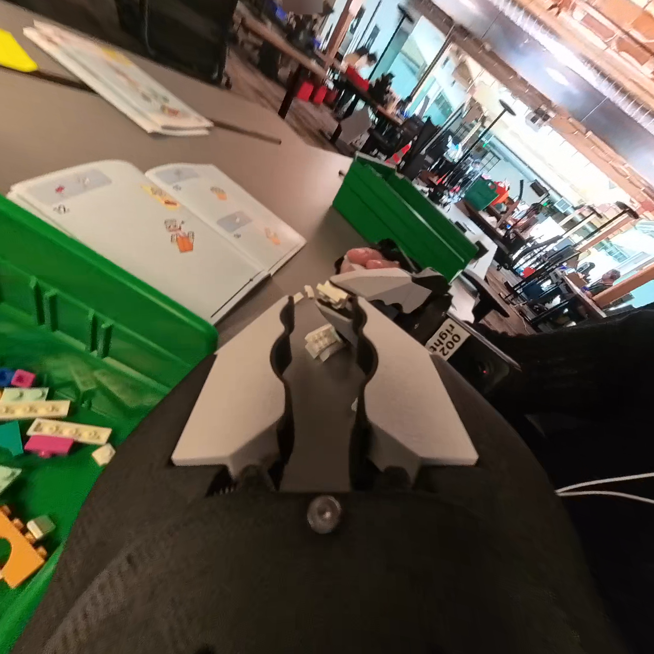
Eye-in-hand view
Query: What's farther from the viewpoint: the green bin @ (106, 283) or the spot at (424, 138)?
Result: spot at (424, 138)
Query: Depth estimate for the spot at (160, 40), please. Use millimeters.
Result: 1510
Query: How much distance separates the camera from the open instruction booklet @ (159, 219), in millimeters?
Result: 252
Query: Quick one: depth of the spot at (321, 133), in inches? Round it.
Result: 167
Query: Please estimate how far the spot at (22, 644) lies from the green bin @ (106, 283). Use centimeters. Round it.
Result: 10
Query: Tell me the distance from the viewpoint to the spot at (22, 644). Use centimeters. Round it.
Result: 4
